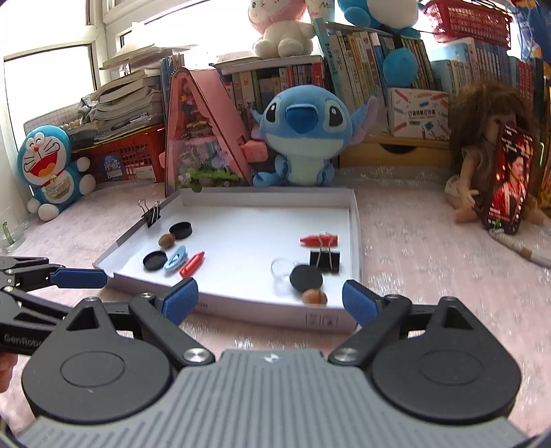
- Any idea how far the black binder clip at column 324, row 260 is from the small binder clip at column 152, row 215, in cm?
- Best guess: 26.5cm.
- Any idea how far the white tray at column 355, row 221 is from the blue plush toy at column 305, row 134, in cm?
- Best guess: 14.5cm.
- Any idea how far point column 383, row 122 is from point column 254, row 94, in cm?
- Best guess: 26.6cm.
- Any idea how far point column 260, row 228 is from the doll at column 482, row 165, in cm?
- Best guess: 38.2cm.
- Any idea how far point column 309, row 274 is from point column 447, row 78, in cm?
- Best guess: 46.3cm.
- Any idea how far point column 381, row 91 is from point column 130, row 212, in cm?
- Best guess: 56.0cm.
